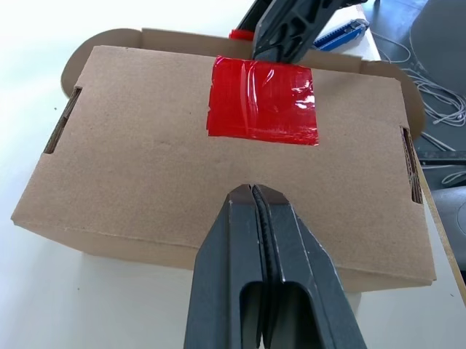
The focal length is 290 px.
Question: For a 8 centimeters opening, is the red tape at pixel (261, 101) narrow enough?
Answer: yes

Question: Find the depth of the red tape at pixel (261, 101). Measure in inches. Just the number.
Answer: 5.0

